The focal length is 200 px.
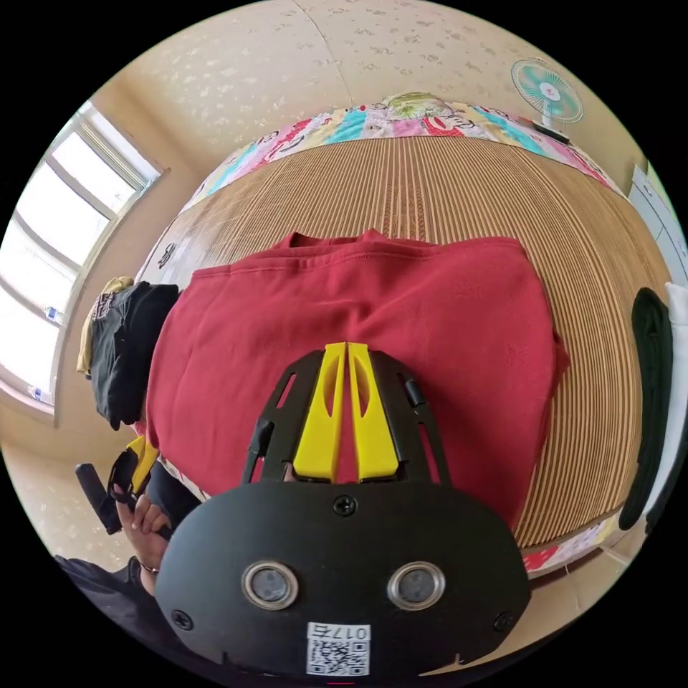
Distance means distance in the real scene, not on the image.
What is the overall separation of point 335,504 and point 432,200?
37.5 cm

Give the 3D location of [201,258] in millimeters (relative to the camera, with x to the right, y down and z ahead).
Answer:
(-365, -231, 401)

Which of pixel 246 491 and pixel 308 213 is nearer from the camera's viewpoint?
pixel 246 491

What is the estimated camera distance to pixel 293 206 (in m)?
0.340

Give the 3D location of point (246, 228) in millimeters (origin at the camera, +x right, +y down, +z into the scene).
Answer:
(-221, -271, 369)

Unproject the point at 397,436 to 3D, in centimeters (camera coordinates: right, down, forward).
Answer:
(1.9, 3.2, 6.8)

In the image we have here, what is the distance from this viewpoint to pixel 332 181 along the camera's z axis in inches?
13.26

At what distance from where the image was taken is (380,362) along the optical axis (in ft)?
0.338

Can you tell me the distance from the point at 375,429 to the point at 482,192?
40.6cm

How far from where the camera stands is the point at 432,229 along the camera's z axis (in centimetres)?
23.3

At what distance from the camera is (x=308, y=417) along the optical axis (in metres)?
0.076

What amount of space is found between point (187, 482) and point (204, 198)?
3.625 feet

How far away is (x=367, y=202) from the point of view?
0.288 metres

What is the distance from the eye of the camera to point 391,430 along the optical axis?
7.1 centimetres

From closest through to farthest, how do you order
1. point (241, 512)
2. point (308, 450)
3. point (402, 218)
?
point (241, 512)
point (308, 450)
point (402, 218)

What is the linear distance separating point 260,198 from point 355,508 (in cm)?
61.0

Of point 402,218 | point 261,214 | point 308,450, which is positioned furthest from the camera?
point 261,214

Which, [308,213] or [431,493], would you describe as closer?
[431,493]

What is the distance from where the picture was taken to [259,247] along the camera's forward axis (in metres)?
0.324

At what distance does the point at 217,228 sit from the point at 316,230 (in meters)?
0.360

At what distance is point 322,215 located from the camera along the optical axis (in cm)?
30.2

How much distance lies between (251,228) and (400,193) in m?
0.310
